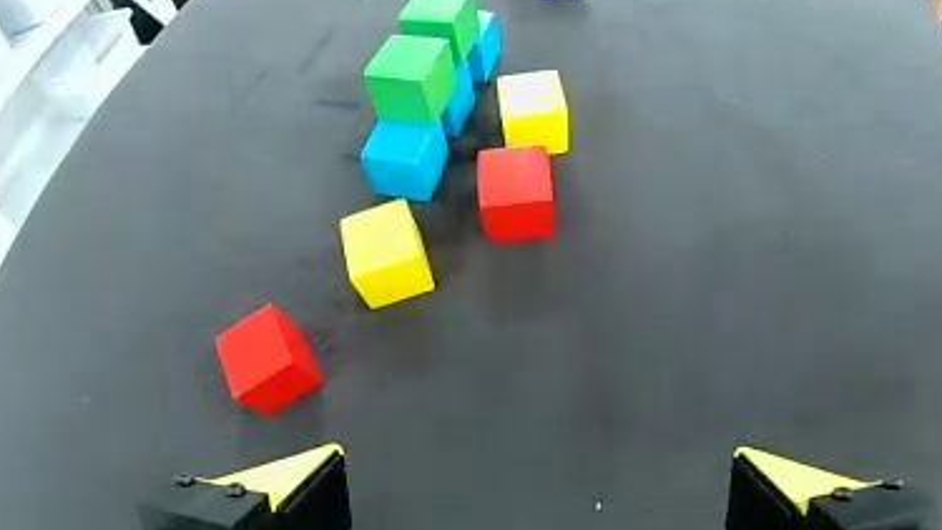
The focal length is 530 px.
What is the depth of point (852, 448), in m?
0.183
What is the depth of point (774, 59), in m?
0.294
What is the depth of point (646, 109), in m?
0.275
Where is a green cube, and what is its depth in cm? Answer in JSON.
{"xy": [408, 76], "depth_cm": 21.3}
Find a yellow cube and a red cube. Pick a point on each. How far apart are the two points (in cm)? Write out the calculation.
Yellow cube: pixel (388, 262), depth: about 20.4 cm
Red cube: pixel (270, 365), depth: about 18.5 cm
Offset in the image plane: about 6.0 cm
Depth offset = 20.4 - 18.5 = 1.9 cm
Total distance = sqrt(offset in the image plane^2 + depth offset^2) = sqrt(6.0^2 + 1.9^2) = 6.3 cm
